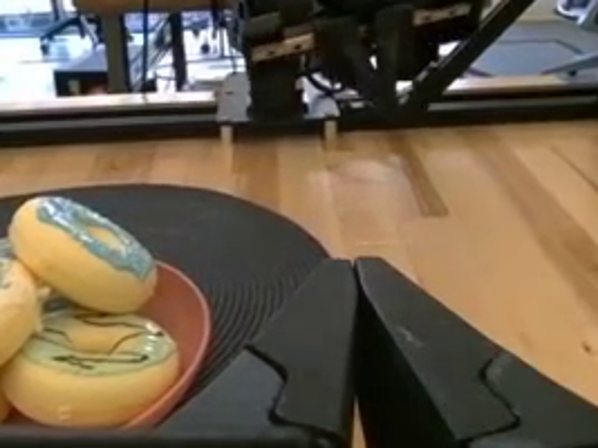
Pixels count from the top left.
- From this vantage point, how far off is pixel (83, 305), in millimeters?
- Looking through the camera, pixel (83, 305) is about 365 millimeters away.
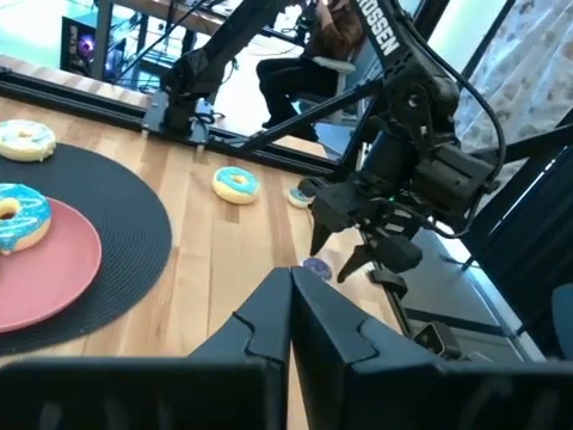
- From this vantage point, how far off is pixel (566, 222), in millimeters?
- Looking through the camera, pixel (566, 222) is about 2086 millimeters away.
